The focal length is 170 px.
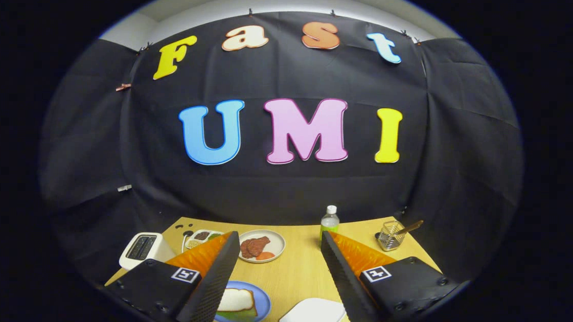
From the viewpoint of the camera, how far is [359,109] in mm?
645

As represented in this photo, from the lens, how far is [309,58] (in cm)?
59.9

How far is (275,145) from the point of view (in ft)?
2.216

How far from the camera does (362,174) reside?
700 millimetres

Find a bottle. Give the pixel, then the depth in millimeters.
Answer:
(329,224), 470 millimeters

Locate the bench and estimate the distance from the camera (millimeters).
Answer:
(299, 275), 400 millimeters

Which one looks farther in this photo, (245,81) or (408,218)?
(408,218)

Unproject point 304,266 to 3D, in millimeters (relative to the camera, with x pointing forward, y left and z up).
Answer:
(444, -61, -392)

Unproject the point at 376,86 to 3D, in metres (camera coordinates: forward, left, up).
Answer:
(0.619, -0.416, 0.399)

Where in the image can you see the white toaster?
(143,248)

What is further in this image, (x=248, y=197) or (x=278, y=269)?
(x=248, y=197)

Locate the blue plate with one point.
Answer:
(261, 305)

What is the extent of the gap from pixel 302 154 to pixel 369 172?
323mm

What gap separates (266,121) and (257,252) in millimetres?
571

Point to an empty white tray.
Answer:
(314, 316)

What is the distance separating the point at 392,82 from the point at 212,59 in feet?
2.857

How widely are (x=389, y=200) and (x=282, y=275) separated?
0.660 metres

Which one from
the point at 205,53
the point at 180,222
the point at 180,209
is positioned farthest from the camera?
the point at 180,209

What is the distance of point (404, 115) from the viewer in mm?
645

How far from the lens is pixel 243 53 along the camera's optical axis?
1.957 ft

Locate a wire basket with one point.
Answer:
(390, 235)

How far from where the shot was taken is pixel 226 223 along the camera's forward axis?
72.8 centimetres

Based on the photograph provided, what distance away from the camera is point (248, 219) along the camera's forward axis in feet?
2.476
